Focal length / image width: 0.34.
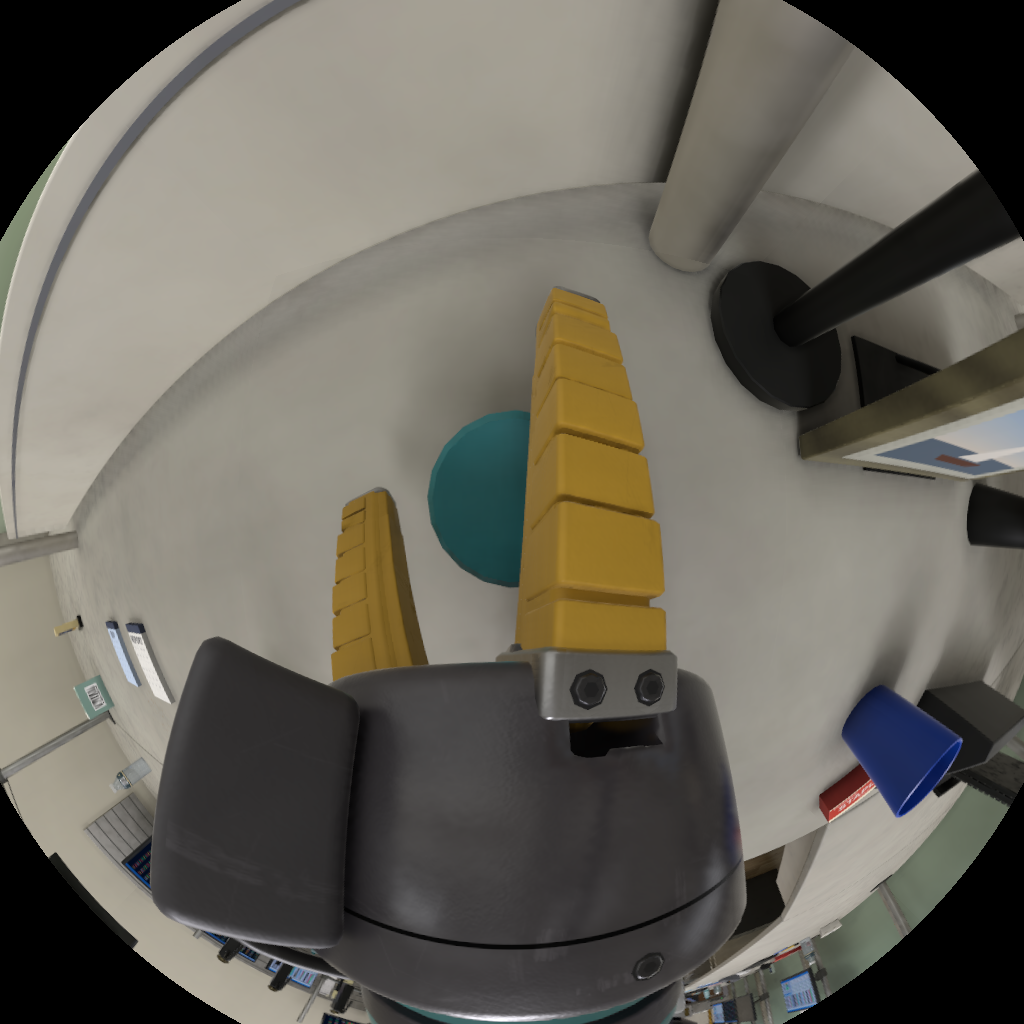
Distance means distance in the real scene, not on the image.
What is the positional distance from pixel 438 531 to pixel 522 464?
0.114 feet

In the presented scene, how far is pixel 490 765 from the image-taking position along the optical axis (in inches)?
1.19

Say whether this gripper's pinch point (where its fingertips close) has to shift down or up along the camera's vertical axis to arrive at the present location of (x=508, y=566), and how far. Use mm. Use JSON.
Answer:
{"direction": "down", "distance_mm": 34}

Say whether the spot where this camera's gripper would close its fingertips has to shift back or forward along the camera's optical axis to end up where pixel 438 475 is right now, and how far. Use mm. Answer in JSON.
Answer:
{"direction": "back", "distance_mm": 32}

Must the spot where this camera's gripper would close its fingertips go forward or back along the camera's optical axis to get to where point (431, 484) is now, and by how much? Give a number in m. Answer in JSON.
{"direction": "back", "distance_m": 0.029}

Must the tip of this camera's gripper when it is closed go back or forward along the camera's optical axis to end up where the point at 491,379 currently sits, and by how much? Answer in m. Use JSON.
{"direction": "forward", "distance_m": 0.048}

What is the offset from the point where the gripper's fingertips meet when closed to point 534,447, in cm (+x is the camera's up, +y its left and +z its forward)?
(-0.4, -0.5, -7.3)

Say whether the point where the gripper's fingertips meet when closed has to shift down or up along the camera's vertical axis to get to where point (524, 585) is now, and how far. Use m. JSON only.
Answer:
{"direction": "down", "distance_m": 0.029}

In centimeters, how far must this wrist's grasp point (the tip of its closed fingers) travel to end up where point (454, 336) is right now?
10.6

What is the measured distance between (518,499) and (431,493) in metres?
0.03

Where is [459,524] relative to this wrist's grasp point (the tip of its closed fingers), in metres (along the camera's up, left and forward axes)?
(-0.021, 0.016, -0.031)

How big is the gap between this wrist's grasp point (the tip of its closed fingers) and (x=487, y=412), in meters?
0.07

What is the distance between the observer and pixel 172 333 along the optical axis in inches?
5.39

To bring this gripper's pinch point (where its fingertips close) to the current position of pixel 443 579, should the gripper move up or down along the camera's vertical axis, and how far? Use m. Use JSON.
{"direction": "down", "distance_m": 0.058}

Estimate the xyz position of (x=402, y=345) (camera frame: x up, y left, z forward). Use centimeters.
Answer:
(10.4, 6.8, 19.3)

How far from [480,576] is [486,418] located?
0.165ft

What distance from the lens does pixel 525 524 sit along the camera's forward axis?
0.07 m

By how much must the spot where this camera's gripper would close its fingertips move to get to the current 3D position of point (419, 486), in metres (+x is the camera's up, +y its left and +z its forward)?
(-0.002, 0.054, 0.062)

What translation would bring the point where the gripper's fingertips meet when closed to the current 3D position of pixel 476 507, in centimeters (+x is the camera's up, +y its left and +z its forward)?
(-1.6, 1.0, -3.2)

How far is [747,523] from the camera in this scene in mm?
177
